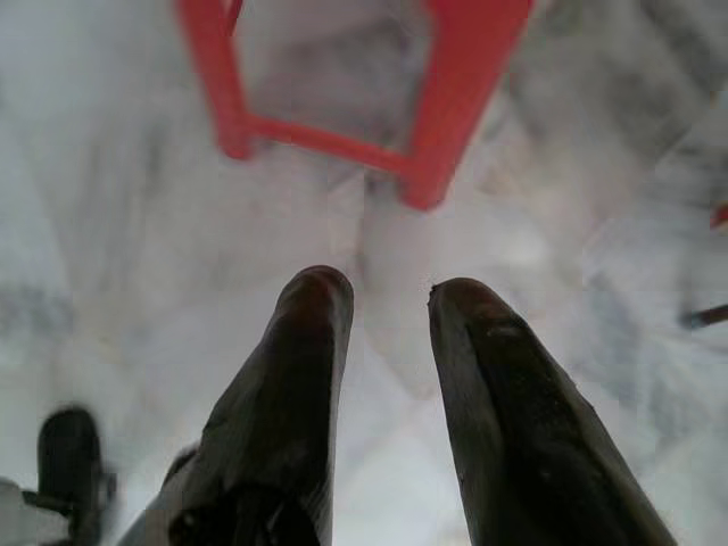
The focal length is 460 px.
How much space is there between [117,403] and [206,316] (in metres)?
0.168

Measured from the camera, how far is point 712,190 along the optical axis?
78.1cm

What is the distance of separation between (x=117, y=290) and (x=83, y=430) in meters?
0.193

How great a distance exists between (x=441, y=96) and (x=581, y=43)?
621mm

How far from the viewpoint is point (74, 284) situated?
2.143 ft

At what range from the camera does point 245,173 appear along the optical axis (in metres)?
0.680

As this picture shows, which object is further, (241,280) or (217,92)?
(241,280)

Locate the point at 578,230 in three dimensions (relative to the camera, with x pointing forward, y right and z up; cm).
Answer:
(71.3, 33.5, 5.8)

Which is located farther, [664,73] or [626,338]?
[664,73]

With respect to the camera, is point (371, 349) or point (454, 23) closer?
point (454, 23)

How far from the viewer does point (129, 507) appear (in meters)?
0.629

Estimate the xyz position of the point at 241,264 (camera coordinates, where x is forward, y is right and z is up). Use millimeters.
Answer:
(668, -175, 5)

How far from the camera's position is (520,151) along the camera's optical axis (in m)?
0.729

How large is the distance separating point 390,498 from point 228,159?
0.542 metres

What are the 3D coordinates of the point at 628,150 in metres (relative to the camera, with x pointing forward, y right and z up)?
(0.783, 0.454, 0.200)

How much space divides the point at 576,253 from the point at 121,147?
0.700m

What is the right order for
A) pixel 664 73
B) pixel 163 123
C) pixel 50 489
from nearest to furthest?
pixel 50 489 < pixel 163 123 < pixel 664 73

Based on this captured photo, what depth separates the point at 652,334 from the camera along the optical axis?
69.8 centimetres

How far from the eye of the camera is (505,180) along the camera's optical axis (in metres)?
0.711

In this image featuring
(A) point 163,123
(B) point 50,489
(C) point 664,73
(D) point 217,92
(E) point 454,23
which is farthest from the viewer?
(C) point 664,73

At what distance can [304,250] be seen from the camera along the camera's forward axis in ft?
2.218

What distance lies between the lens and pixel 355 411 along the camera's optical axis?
0.661 meters

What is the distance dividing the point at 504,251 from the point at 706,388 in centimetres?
37.1
